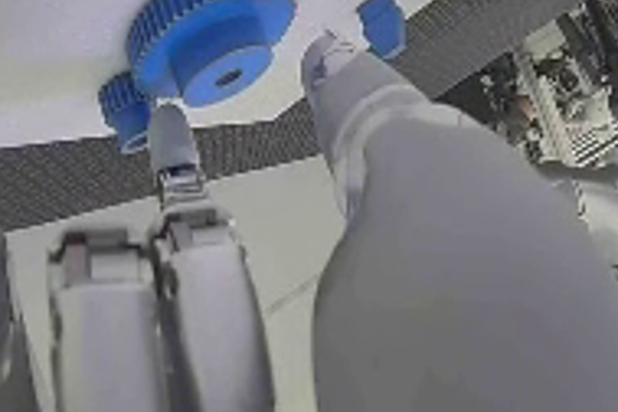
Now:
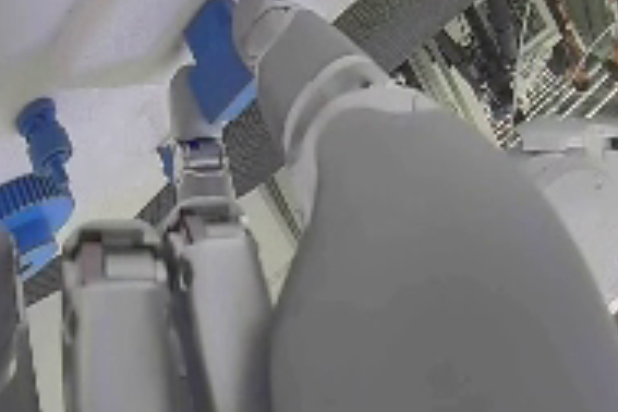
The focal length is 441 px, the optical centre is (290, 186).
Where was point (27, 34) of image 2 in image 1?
out of view
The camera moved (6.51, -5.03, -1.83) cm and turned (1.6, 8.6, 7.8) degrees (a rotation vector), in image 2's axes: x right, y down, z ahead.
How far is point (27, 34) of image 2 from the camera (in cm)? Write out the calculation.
In image 1: out of view, so can't triangulate
Depth ≈ 9.4 cm
